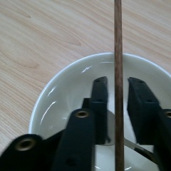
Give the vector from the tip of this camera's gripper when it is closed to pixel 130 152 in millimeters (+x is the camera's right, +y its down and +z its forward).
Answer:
(24, 61, 46)

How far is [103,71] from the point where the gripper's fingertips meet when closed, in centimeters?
4.2

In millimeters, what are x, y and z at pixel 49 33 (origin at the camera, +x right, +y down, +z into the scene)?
(-53, -78, 240)

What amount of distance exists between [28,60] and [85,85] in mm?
109

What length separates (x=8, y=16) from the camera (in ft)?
0.854

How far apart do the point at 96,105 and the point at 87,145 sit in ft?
0.081

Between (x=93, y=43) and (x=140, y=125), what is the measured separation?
0.567 feet

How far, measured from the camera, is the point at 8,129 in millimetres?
184

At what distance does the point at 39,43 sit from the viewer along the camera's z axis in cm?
23.3

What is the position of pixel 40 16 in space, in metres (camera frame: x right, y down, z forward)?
(-0.071, -0.111, 0.256)

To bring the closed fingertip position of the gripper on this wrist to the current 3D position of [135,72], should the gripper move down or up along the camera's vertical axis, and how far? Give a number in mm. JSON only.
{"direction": "up", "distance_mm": 21}

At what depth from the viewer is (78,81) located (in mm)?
146

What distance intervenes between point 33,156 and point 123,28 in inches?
8.83

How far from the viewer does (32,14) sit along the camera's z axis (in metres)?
0.259

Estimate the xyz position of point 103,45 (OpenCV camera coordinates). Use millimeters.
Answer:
(27, -57, 222)

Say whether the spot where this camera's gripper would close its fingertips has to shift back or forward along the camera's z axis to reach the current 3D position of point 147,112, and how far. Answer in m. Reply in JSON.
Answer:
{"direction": "back", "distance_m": 0.038}

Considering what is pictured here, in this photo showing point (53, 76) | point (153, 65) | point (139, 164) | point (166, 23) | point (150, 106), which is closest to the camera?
point (150, 106)

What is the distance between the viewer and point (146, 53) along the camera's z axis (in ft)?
0.695

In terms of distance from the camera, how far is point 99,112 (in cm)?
7.6

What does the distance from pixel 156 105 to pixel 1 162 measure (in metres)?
0.066

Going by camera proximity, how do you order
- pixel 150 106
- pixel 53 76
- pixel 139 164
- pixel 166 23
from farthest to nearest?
pixel 166 23 > pixel 53 76 > pixel 139 164 > pixel 150 106

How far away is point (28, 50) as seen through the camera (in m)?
0.228

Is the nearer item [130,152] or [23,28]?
[130,152]

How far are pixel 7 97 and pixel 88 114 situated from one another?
16.1 cm

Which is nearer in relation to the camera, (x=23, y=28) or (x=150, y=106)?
(x=150, y=106)

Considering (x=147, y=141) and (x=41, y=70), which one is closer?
(x=147, y=141)

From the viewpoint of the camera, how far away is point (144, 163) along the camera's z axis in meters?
0.148
